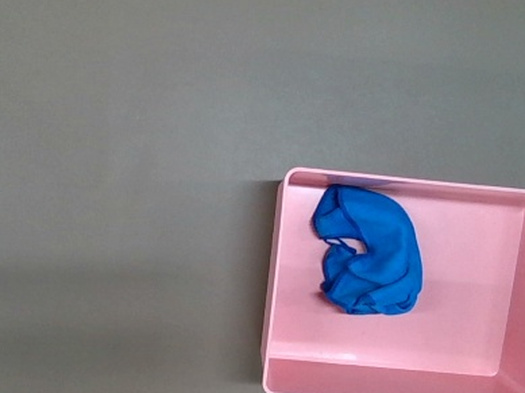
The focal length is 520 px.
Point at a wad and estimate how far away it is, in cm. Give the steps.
Location: (367, 251)
Edge pixels: (325, 256), (416, 242)
Size in pixels = √((416 − 325)² + (256 − 242)²) = 92 px
Actual size ≈ 10.4 cm
Distance from the camera = focal length × actual size ÷ size in pixels = 520 × 10.4 ÷ 92 = 58.8 cm
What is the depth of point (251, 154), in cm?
63.2
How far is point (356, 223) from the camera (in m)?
0.616
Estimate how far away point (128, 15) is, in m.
0.612
